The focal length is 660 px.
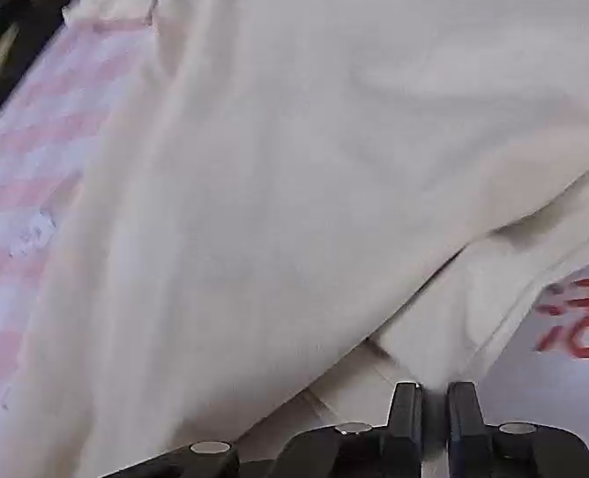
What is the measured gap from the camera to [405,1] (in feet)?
0.942

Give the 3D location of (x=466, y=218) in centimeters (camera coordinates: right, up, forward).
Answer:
(5.2, 0.6, 19.6)

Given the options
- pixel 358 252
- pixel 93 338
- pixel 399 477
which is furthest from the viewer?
pixel 93 338

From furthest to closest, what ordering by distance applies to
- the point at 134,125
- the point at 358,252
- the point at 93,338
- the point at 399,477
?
the point at 134,125, the point at 93,338, the point at 358,252, the point at 399,477

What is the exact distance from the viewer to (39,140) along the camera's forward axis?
1.274ft

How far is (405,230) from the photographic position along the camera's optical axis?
0.205m

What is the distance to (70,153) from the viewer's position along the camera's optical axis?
1.161 feet

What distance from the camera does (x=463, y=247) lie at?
191 millimetres

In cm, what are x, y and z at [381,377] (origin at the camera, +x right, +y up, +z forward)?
(2.4, -4.0, 18.7)

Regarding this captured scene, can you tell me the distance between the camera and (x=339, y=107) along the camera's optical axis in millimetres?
260

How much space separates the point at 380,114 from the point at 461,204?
0.062 m

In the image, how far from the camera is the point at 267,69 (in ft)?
0.994

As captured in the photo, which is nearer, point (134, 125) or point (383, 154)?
point (383, 154)

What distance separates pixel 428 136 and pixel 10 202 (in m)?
0.255

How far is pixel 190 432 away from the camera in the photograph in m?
0.202

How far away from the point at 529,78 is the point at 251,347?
0.442 feet

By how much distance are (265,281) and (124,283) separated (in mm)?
69

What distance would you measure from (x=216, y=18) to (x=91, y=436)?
235mm

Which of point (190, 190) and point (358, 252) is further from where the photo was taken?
point (190, 190)

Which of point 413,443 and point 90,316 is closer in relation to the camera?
point 413,443

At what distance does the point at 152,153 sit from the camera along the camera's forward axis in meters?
0.302

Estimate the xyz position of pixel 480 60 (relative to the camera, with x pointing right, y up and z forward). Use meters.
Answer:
(0.069, 0.069, 0.239)

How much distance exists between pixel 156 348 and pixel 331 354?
0.072 metres
